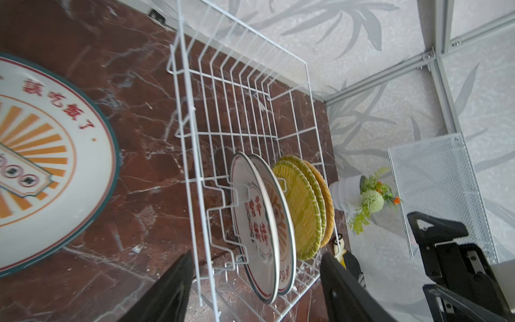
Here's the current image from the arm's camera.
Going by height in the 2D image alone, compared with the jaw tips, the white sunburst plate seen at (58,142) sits higher.
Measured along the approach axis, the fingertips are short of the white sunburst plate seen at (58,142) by 133 millimetres.
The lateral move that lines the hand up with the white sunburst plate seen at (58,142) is 230 millimetres to the left.
